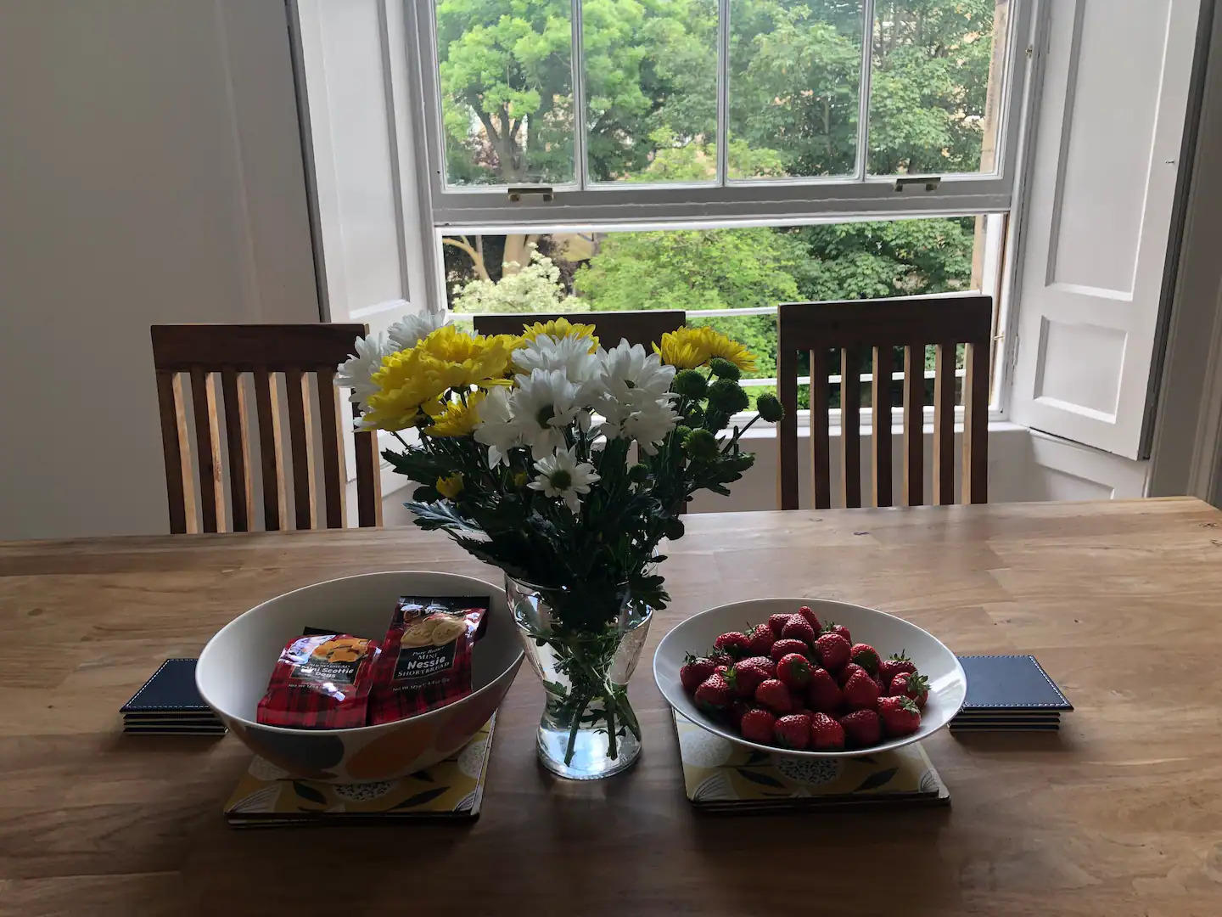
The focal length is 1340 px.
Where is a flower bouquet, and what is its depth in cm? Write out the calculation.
Position in the image: (561, 488)
Edge pixels: (513, 338), (635, 759)
Apparent size = √((635 − 513)² + (759 − 338)²) = 438 px
True size ≈ 34.9 cm
Depth = focal length × true size / apparent size = 1340 × 34.9 / 438 = 106.8 cm
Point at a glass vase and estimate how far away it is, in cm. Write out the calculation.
Position in the image: (583, 681)
Edge pixels: (561, 591), (602, 777)
Apparent size = √((602 − 561)² + (777 − 591)²) = 190 px
True size ≈ 16.3 cm
Depth = focal length × true size / apparent size = 1340 × 16.3 / 190 = 115.0 cm
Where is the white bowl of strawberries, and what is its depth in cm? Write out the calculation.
Position in the image: (810, 677)
Edge pixels: (654, 663), (964, 689)
Apparent size = √((964 − 654)² + (689 − 663)²) = 311 px
True size ≈ 26.9 cm
Depth = focal length × true size / apparent size = 1340 × 26.9 / 311 = 115.9 cm
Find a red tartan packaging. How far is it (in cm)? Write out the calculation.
Position in the image: (425, 655)
Edge pixels: (375, 724), (467, 596)
Apparent size = √((467 − 375)² + (724 − 596)²) = 158 px
True size ≈ 13.7 cm
Depth = focal length × true size / apparent size = 1340 × 13.7 / 158 = 116.2 cm
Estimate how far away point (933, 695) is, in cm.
118.0
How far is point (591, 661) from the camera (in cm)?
111.7
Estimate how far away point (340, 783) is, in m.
1.13
